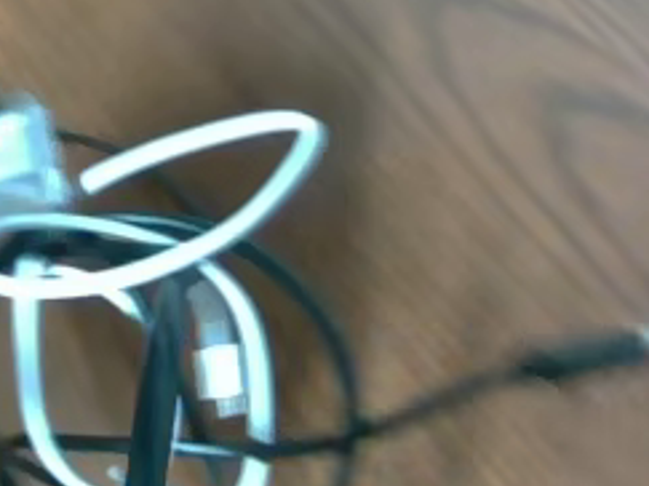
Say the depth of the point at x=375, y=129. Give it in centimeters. Approximately 42.6 cm.
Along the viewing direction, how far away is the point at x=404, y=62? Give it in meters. Approximately 0.443 m.
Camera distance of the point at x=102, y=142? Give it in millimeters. Approximately 421 mm.
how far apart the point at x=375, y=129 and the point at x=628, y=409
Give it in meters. Approximately 0.161 m.
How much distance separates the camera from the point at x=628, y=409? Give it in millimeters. Approximately 370 mm.
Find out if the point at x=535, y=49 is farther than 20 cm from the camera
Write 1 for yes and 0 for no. 1
